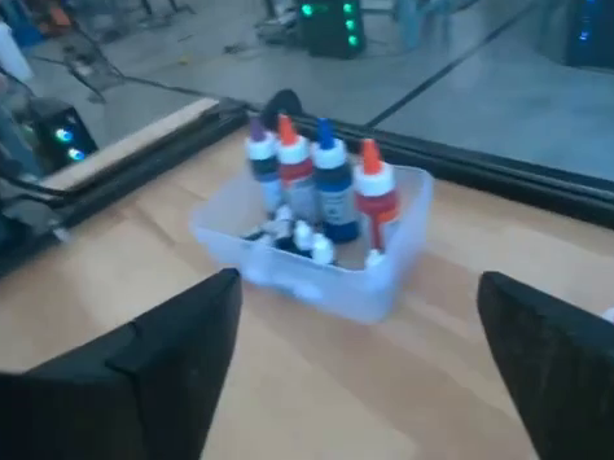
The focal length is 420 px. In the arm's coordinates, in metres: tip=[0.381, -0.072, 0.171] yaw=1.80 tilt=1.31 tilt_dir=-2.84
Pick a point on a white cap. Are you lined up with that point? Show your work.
White cap: at (324, 246)
Spot straight below the gripper: below the image
Gap right in the image ≈ -0.042 m
Gap up in the image ≈ 0.190 m
Image right, in the arm's axes = (cos(yaw), sin(yaw)) = (cos(1.80), sin(1.80)) = (-0.227, 0.974)
Image up, in the arm's axes = (-sin(yaw), cos(yaw)) = (-0.974, -0.227)
Move = gap right · image right + gap up · image up = -0.042 · (-0.227, 0.974) + 0.190 · (-0.974, -0.227) = (-0.176, -0.084) m
Goal = tip + move = (0.381, -0.072) + (-0.176, -0.084) = (0.205, -0.156) m
Length of the move = √((-0.176)² + (-0.084)²) = 0.195 m
Lined up (within 0.02 m)? 0.195 ≥ 0.02, so no
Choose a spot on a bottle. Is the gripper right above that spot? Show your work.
Bottle: at (332, 167)
Spot straight below the gripper: below the image
Gap right in the image ≈ -0.024 m
Gap up in the image ≈ 0.240 m
Image right, in the arm's axes = (cos(yaw), sin(yaw)) = (cos(1.80), sin(1.80)) = (-0.227, 0.974)
Image up, in the arm's axes = (-sin(yaw), cos(yaw)) = (-0.974, -0.227)
Move = gap right · image right + gap up · image up = -0.024 · (-0.227, 0.974) + 0.240 · (-0.974, -0.227) = (-0.228, -0.078) m
Goal = tip + move = (0.381, -0.072) + (-0.228, -0.078) = (0.153, -0.150) m
Length of the move = √((-0.228)² + (-0.078)²) = 0.241 m
Lined up (within 0.02 m)? 0.241 ≥ 0.02, so no
